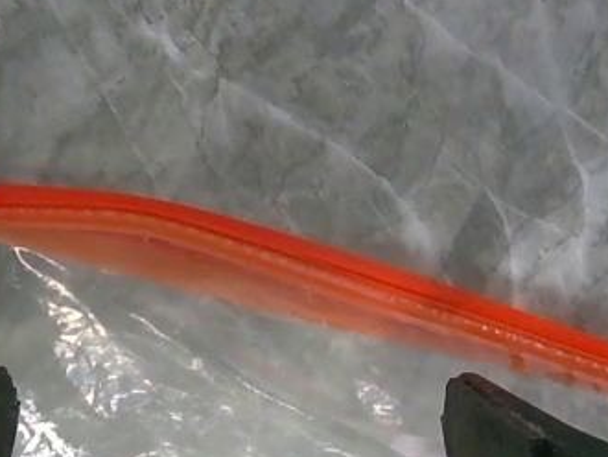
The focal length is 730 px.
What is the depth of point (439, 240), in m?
0.17
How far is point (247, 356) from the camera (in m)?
0.17
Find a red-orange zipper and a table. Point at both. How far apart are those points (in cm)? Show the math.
Red-orange zipper: at (354, 292), depth ~ 16.8 cm
Table: at (428, 28), depth ~ 15.1 cm
Difference in the image plane ~ 5.7 cm
Depth difference = 16.8 - 15.1 = 1.7 cm
Distance = sqrt(difference in the image plane**2 + depth difference**2) = sqrt(5.7**2 + 1.7**2) = 5.9 cm
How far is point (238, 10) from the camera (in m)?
0.15
